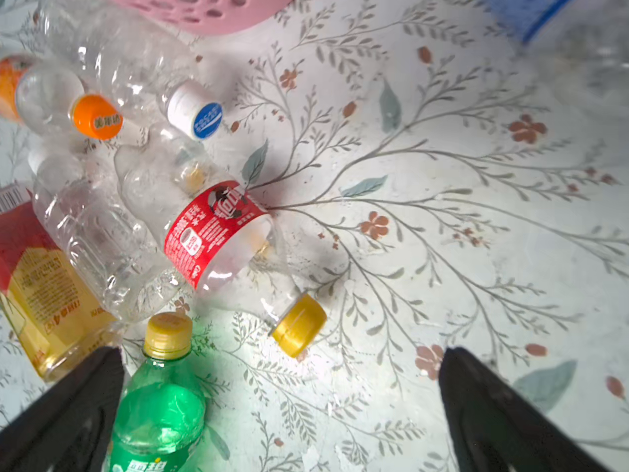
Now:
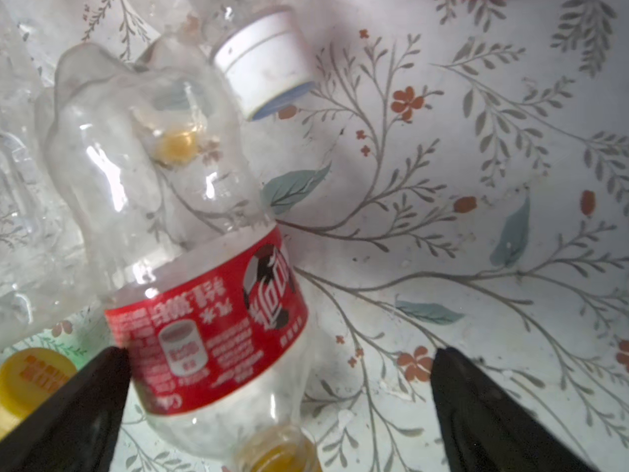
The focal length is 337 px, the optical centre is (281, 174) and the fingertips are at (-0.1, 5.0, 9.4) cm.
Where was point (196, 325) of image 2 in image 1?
[192, 228]
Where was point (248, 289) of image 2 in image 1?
[212, 205]
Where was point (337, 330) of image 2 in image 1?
[316, 231]
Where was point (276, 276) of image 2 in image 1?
[229, 197]
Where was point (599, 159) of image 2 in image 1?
[415, 25]
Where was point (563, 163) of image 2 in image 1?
[394, 43]
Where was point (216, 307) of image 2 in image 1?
[198, 217]
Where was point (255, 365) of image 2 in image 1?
[225, 235]
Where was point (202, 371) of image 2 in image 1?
[201, 247]
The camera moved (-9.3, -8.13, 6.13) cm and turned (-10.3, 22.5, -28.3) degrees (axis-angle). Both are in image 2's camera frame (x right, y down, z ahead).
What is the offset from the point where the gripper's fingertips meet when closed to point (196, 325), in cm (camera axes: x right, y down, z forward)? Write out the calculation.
In image 1: (192, 228)
Lens distortion: small
With the camera's turn undone = (192, 228) rotated by (10.3, -22.5, 28.3) degrees = (27, 77)
Disparity in y = 77 - 325 = -248 px
Pixels from centre = 77 - 174 = -97 px
Depth = (focal length · move down - pixels from centre · move ahead) / disparity = (337 · (-8.13) - (-97) · 6.13) / (-248) = (-2739.81 - (-594.61)) / (-248) = -2145.2 / (-248) = 8.6 cm
Right of the camera ≈ -2.2 cm
Down from the camera ≈ 3.6 cm
From the fingertips = (right, down, depth) - fingertips = (-2.2, 3.6, 8.6) - (-0.1, 5.0, 9.4) = (-2.1, -1.4, -0.8) cm
Would the fingertips close on that exact spot? maybe
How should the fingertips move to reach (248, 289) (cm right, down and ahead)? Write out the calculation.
In image 1: (212, 205)
Lens distortion: small
With the camera's turn undone = (212, 205) rotated by (10.3, -22.5, 28.3) degrees = (65, 66)
Disparity in y = 66 - 289 = -223 px
Pixels from centre = 66 - 174 = -108 px
Depth = (focal length · move down - pixels from centre · move ahead) / disparity = (337 · (-8.13) - (-108) · 6.13) / (-223) = (-2739.81 - (-662.04)) / (-223) = -2077.77 / (-223) = 9.3 cm
Right of the camera ≈ -0.9 cm
Down from the camera ≈ 3.0 cm
From the fingertips = (right, down, depth) - fingertips = (-0.9, 3.0, 9.3) - (-0.1, 5.0, 9.4) = (-0.8, -2.0, -0.1) cm
Would the fingertips close on that exact spot? no
